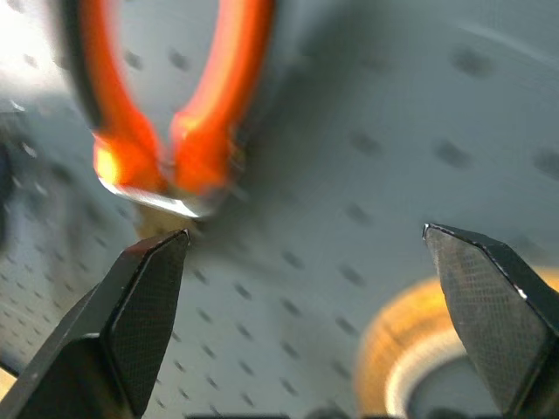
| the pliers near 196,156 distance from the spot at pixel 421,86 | 65 millimeters |
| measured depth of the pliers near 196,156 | 103 millimeters |
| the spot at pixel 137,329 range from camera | 69 millimeters |
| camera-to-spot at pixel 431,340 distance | 108 millimeters |
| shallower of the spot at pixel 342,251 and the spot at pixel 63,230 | the spot at pixel 342,251 |
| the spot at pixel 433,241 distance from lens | 100 millimeters |
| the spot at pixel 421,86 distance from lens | 89 millimeters |
